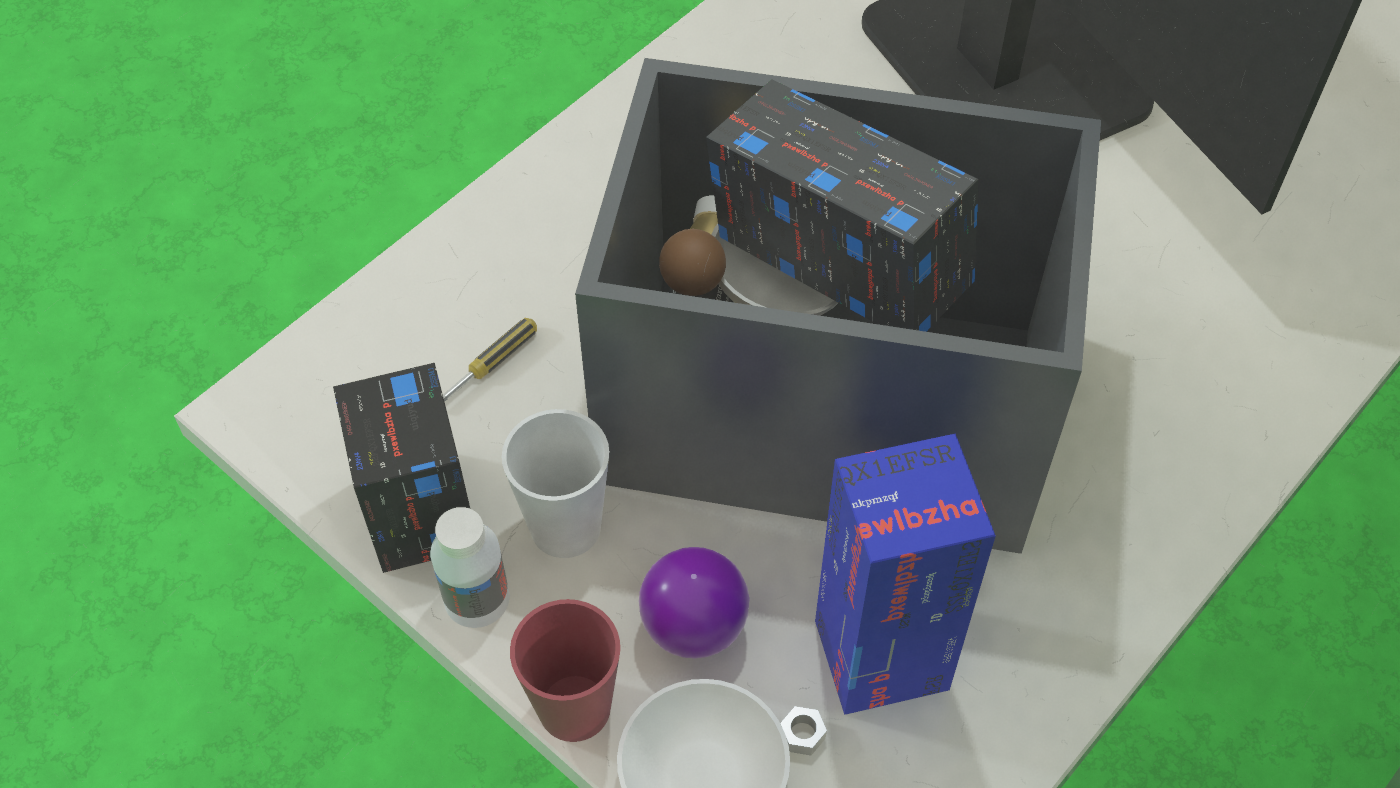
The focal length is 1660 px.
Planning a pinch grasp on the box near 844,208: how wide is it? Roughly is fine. Best guess: 11 cm.
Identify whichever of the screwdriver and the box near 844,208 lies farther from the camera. It's the screwdriver.
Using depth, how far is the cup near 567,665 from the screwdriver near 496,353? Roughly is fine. Around 26 cm, point to point.
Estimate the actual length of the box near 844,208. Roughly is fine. I'd say 19 cm.
